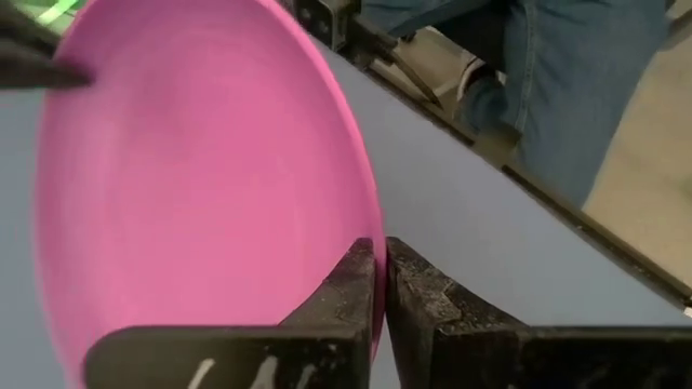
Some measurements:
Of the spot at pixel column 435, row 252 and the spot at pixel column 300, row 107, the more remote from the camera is the spot at pixel column 435, row 252.
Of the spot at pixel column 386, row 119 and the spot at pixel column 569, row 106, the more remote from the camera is the spot at pixel column 569, row 106.
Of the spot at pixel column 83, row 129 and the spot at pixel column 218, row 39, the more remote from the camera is the spot at pixel column 83, row 129.
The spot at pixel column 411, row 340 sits 7.4 centimeters from the camera.
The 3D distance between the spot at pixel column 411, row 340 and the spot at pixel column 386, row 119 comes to 20.4 centimeters.
